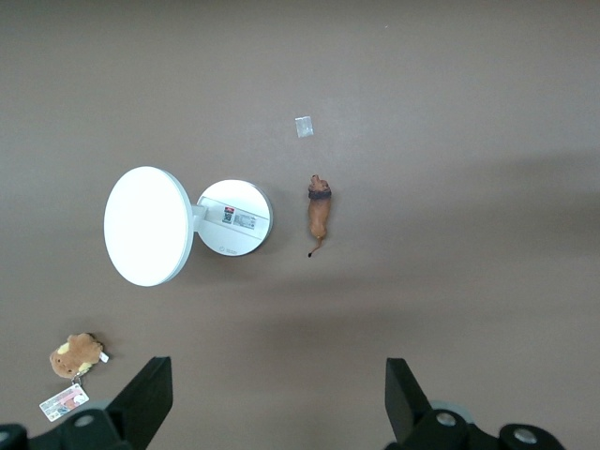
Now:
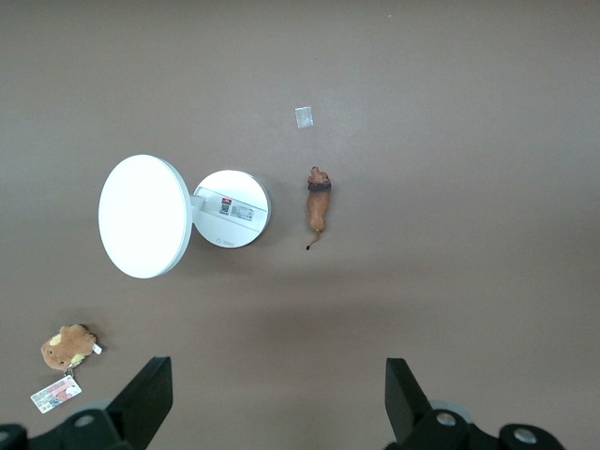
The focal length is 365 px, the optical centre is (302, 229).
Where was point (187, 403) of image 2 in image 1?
[193, 410]
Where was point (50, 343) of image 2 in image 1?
[58, 352]
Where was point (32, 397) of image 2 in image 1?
[40, 405]
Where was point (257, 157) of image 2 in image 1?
[258, 166]
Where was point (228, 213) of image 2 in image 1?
[230, 221]
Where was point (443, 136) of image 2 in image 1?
[442, 143]
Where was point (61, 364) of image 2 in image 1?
[69, 372]
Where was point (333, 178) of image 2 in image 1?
[333, 186]
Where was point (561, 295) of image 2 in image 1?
[563, 299]
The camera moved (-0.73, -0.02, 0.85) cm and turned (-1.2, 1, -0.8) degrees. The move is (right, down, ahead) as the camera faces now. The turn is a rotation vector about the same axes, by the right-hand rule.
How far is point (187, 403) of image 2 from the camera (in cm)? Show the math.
Same point in image 1: (193, 410)
Lens distortion: small
With the camera's turn undone = (193, 410) rotated by (1.2, -1, 0.8) degrees = (185, 400)
Shift in y = 400 - 403 = -3 px, too small to triangulate
Estimated depth ≈ 62.2 cm
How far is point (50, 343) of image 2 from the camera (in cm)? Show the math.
Same point in image 1: (58, 352)
Lens distortion: small
With the camera's turn undone = (58, 352) rotated by (1.2, -1, 0.8) degrees = (49, 341)
Shift in y = 341 - 343 = -2 px, too small to triangulate
Estimated depth ≈ 58.6 cm
